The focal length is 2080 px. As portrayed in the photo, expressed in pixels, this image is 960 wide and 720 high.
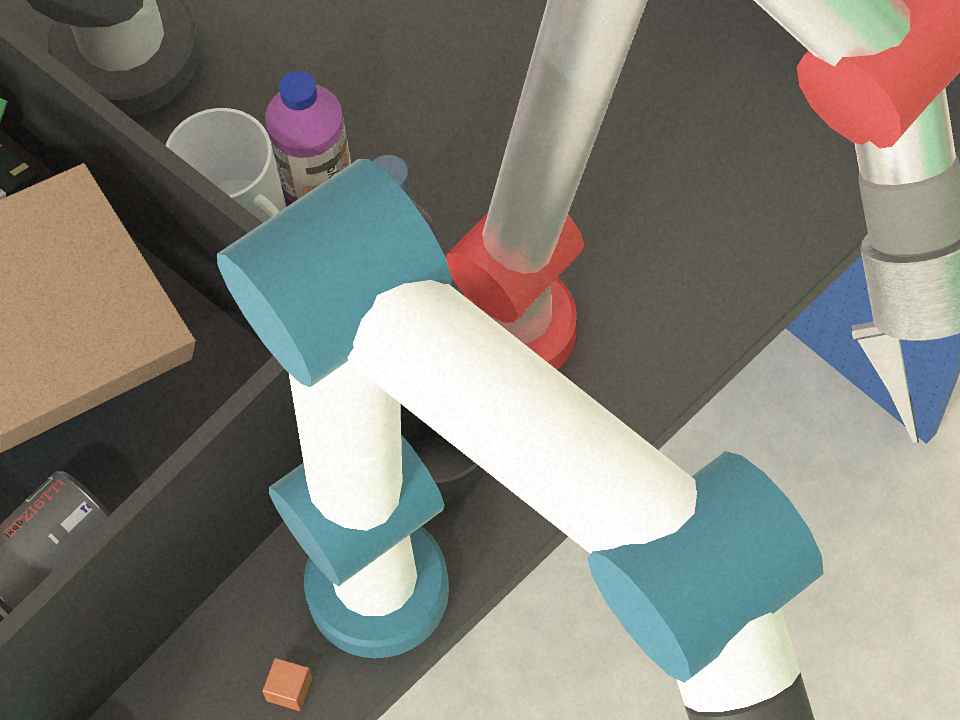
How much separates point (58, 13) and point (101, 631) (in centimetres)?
53.6

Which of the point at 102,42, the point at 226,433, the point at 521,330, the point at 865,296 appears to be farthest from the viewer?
the point at 865,296

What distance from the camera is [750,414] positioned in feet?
8.70

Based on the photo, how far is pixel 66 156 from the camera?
1.76 meters

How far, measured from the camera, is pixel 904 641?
98.92 inches

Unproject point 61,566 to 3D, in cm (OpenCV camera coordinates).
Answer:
(-29.0, 14.3, 143.9)

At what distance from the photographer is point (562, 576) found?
101.02 inches

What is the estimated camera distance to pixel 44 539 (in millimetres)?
1604

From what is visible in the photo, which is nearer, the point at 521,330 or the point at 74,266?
the point at 74,266

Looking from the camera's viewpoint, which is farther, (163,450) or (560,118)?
(163,450)

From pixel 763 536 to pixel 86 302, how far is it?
0.66 m

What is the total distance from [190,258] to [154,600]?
302 millimetres

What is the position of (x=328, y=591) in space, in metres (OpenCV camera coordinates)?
(-0.118, 0.180, 1.619)

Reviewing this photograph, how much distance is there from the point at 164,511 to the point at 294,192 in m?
0.40

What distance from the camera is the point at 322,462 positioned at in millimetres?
1317

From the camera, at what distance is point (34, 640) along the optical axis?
4.757 ft

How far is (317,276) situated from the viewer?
106.5cm
